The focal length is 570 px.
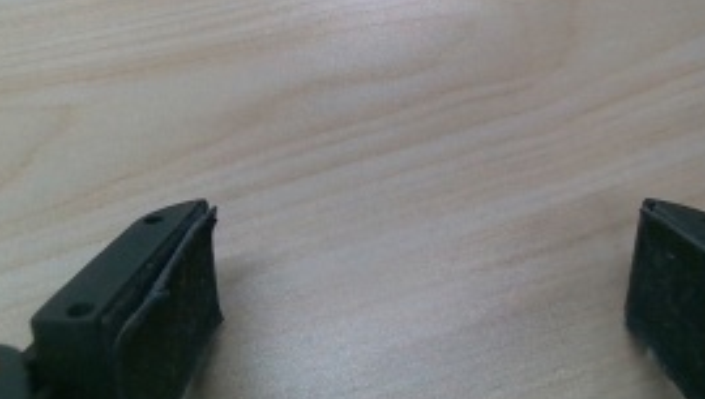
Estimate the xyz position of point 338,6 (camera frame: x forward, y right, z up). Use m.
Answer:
(0.143, -0.004, 0.049)

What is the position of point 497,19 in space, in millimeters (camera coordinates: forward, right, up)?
(140, 36, 45)

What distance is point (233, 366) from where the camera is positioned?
102mm

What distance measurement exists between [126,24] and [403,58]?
2.73 inches

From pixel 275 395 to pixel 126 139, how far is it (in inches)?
2.55

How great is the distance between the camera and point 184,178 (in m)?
0.120

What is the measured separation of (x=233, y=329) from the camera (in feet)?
0.343

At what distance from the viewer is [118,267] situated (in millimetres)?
72

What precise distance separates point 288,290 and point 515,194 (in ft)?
0.165

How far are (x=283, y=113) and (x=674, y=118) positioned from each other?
8.8 cm

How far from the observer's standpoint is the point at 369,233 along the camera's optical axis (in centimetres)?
11.3

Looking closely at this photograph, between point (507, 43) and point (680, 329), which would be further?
point (507, 43)

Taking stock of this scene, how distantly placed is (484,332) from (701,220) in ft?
0.134

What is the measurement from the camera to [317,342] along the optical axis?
0.103 meters

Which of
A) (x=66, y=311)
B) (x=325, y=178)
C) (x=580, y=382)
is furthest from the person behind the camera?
(x=325, y=178)

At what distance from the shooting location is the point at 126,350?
6.5cm

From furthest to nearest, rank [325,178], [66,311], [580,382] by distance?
[325,178], [580,382], [66,311]

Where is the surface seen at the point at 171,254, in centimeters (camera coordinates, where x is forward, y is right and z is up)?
(7.9, -2.5, -0.8)

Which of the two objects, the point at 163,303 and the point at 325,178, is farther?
the point at 325,178

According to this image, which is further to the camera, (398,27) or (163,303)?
(398,27)

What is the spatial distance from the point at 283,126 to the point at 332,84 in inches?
0.62

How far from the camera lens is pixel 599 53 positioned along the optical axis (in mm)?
134

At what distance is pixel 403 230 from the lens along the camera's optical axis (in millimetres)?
113
